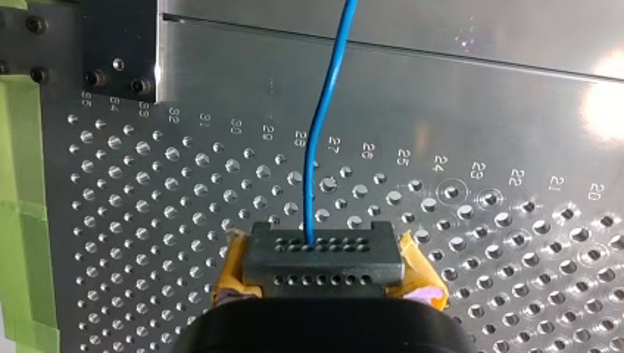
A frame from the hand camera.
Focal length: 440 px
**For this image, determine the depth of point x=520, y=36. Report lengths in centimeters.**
21.7

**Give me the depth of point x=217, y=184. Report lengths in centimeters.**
27.8

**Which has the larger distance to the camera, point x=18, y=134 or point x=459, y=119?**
point x=18, y=134

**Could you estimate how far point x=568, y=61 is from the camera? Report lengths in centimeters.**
21.6

